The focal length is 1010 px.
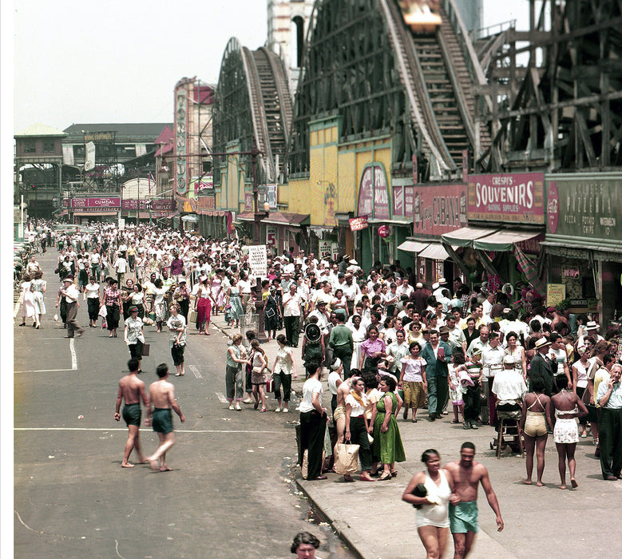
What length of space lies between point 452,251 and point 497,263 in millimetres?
1797

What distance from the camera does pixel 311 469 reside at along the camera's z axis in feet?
41.8

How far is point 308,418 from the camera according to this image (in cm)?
1280

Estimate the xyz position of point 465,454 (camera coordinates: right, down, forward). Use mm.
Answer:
(1316, 1497, 8664)

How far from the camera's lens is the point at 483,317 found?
18172 millimetres

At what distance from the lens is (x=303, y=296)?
2616cm

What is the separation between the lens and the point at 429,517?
855 cm

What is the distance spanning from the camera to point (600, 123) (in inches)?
842

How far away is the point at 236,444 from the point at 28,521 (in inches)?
176

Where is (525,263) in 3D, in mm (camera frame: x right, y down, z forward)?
(4811, -367, 22719)

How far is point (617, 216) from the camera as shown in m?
18.8

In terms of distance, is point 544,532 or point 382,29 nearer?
point 544,532

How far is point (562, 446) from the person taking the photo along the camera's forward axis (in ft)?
38.7

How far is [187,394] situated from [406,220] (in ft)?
55.2

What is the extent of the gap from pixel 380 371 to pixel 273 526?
12.3 ft

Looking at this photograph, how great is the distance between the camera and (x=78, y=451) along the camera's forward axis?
14.0 meters

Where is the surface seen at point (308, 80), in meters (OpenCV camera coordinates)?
(-0.13, -10.45, 53.22)

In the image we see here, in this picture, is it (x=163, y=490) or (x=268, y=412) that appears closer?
(x=163, y=490)

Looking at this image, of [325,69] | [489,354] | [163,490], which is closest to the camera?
[163,490]

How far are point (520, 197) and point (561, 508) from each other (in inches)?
539

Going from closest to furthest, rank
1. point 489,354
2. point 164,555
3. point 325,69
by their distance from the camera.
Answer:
point 164,555
point 489,354
point 325,69

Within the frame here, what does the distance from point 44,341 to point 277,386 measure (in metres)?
11.6
